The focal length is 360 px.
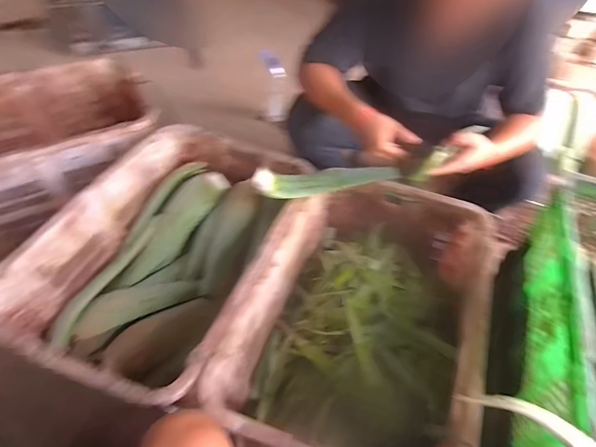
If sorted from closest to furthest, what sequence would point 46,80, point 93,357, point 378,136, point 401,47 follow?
1. point 378,136
2. point 93,357
3. point 401,47
4. point 46,80

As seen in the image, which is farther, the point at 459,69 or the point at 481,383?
the point at 459,69

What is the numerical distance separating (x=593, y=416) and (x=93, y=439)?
0.991m

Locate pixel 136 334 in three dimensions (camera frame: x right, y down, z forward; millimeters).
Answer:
(-374, 263, 880)

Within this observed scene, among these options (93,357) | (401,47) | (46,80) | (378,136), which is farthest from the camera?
(46,80)

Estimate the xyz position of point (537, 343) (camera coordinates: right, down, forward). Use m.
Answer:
(0.450, 0.225, 0.614)

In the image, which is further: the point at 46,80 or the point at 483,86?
the point at 46,80

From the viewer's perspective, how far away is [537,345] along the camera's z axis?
0.612m

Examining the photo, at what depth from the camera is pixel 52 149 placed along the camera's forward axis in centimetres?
112.1

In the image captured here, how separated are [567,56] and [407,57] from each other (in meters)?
1.358

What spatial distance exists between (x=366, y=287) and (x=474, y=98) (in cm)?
60.4

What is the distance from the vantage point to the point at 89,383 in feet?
2.256

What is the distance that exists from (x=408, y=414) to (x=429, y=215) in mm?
612

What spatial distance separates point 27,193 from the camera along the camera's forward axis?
1.142 m

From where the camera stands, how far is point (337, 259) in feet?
2.948

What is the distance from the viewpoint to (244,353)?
758 mm

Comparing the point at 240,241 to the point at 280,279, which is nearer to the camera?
the point at 280,279

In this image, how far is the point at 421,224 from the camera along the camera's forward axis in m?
1.109

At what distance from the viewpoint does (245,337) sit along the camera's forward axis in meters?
0.736

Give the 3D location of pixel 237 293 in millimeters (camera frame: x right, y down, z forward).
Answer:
(-121, 148, 760)

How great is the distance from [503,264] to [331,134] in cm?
60.6

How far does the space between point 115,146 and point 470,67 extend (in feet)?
3.418

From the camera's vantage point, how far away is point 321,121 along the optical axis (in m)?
1.058
